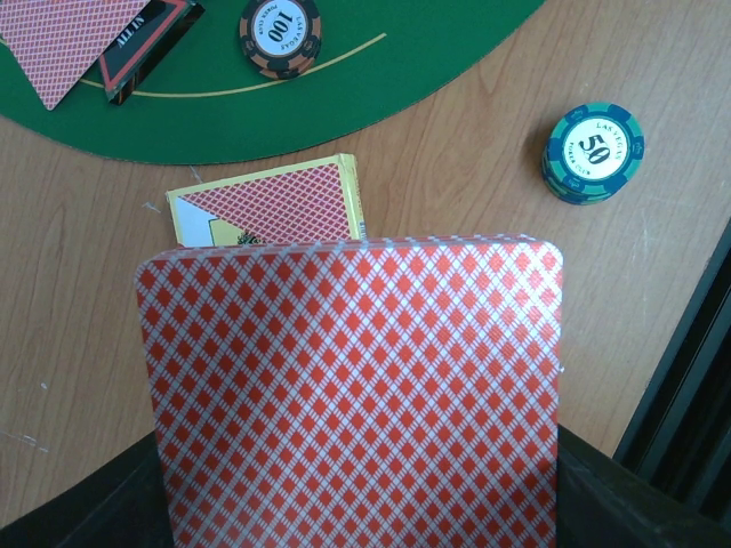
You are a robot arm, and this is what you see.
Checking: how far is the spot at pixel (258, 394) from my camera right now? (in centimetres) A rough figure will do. The depth is 7 cm.
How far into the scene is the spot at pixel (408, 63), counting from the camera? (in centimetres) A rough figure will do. Around 22 cm.
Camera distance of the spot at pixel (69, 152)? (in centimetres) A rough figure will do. Roughly 25 cm from the viewpoint.
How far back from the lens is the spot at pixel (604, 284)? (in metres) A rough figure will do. I'd say 0.22 m.
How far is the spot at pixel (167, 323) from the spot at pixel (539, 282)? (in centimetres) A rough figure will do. Around 6 cm, point to point.
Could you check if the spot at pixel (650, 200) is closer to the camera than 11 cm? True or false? false
